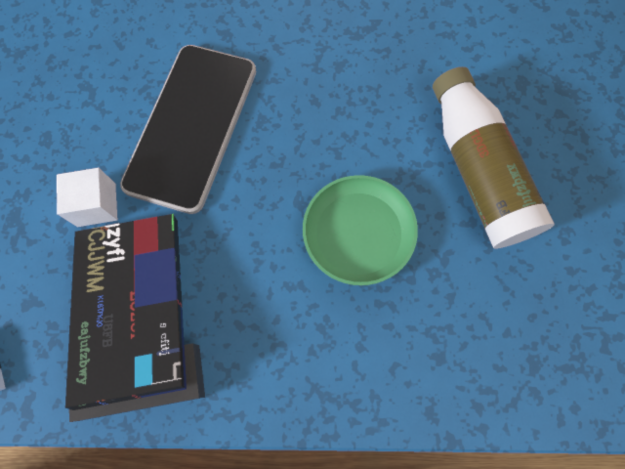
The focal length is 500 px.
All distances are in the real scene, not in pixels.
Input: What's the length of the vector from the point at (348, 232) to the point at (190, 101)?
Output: approx. 170 millimetres
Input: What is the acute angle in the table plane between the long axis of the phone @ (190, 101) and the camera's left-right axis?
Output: approx. 73 degrees
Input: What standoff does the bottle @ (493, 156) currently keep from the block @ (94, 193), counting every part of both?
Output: approx. 261 millimetres
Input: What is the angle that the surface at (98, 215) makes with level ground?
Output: approx. 90 degrees
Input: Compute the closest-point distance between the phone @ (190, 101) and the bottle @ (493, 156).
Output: approx. 147 millimetres
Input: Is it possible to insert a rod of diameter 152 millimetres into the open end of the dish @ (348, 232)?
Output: no
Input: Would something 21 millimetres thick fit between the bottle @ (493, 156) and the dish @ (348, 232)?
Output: yes
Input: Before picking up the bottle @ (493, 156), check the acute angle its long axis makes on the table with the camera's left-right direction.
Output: approx. 72 degrees
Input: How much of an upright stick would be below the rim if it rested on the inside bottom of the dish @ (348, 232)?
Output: approx. 11 millimetres
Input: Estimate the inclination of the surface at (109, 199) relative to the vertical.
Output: approx. 0 degrees
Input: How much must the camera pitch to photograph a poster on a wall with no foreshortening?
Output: approx. 73 degrees
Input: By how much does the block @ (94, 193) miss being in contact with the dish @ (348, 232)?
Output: approx. 147 millimetres
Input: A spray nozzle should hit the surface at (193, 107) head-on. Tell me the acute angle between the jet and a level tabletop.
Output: approx. 90 degrees
